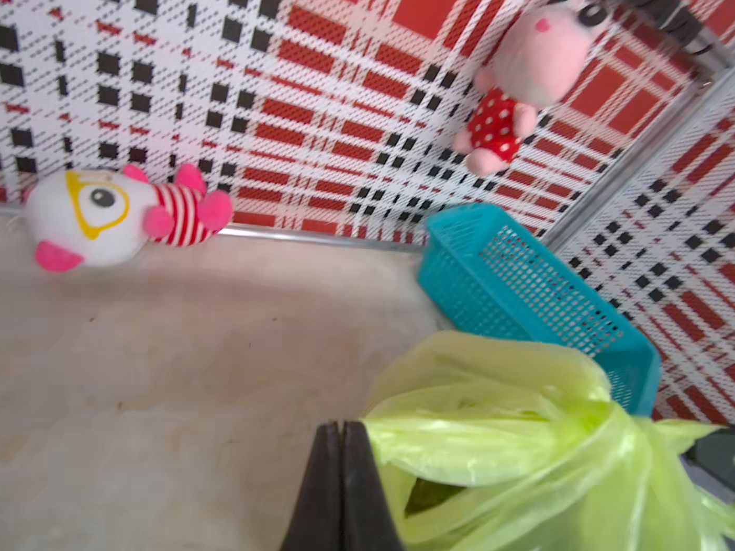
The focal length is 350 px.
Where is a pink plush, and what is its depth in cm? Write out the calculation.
Location: (533, 70)
Edge pixels: (493, 58), (554, 103)
Apparent span = √((554 - 493)² + (103 - 58)²) = 76 px
True span ≈ 9.0 cm
Distance = focal length × true span / apparent span = 350 × 9.0 / 76 = 41.4 cm
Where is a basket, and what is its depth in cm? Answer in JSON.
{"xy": [505, 260], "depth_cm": 69.6}
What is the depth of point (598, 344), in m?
0.605
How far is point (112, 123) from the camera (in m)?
0.402
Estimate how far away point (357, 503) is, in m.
0.067
